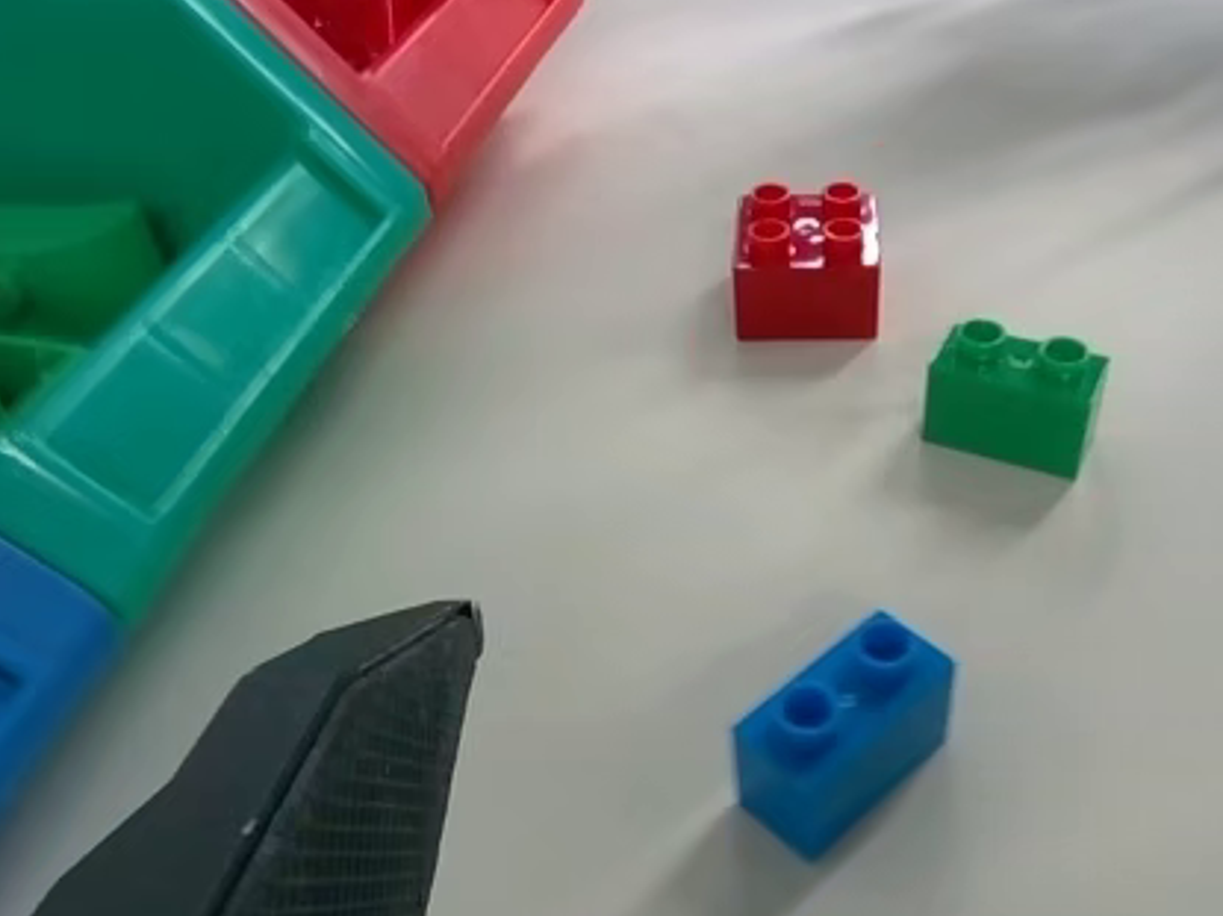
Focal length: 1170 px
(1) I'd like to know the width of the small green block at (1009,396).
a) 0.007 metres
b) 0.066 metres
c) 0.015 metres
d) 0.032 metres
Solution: d
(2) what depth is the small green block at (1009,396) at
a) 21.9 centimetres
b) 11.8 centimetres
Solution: a
